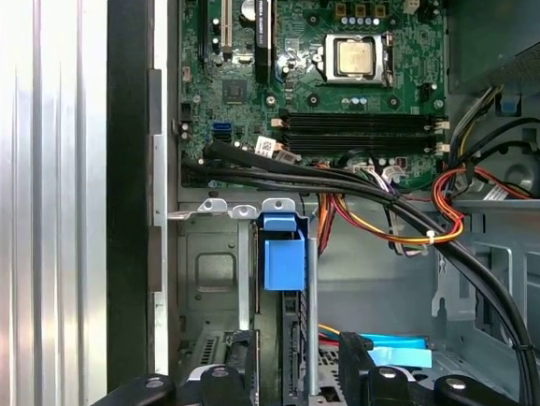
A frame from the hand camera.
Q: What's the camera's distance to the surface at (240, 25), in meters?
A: about 0.332m
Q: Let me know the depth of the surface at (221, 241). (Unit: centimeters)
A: about 34.5cm
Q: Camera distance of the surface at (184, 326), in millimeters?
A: about 340mm
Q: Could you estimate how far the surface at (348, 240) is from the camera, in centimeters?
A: about 35.6cm
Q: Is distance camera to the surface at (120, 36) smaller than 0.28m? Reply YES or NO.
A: YES
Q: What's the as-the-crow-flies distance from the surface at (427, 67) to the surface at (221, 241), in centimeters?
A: about 25.3cm
